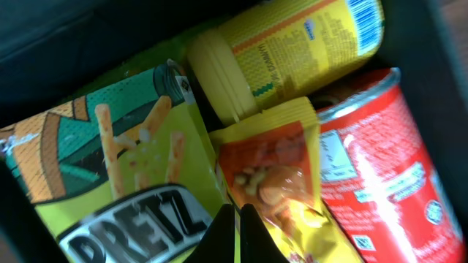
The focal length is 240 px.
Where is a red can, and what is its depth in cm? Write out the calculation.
Location: (380, 168)
Endpoints: (324, 203), (431, 161)
Size in pixels = √((431 − 324)² + (203 − 161)²) = 115 px
Physical size ≈ 5.2 cm
Distance = focal length × physical size ÷ size in pixels = 240 × 5.2 ÷ 115 = 10.9 cm
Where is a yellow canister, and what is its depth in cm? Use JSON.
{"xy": [293, 44], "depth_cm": 10.8}
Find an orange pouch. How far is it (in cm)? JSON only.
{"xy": [278, 175], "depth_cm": 10.8}
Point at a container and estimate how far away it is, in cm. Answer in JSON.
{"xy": [66, 36], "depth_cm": 9.2}
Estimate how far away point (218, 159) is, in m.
0.118
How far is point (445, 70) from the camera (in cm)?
9.6
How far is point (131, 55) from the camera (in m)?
0.133
